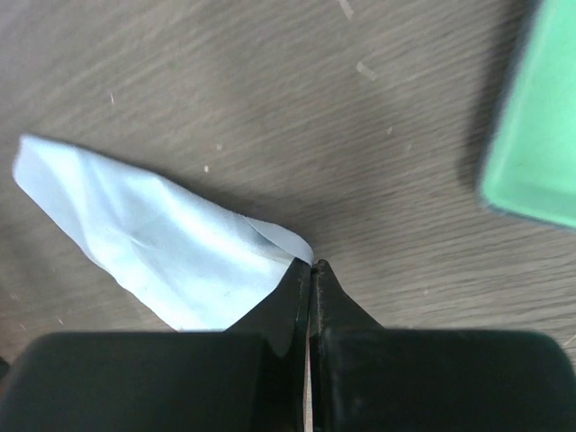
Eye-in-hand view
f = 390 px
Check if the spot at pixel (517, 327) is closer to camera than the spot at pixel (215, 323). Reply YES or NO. YES.
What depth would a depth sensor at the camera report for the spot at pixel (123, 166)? 182 millimeters.
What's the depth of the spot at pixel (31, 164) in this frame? 201 millimeters.
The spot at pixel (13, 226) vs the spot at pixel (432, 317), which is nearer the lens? The spot at pixel (432, 317).
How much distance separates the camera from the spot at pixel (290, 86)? 146 millimeters.
